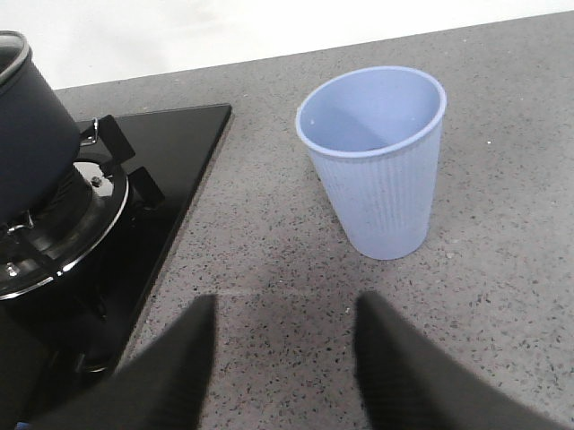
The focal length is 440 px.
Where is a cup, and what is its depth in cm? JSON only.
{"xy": [378, 161], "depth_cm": 21.9}
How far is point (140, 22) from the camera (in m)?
0.551
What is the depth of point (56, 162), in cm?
35.6
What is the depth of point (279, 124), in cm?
45.5
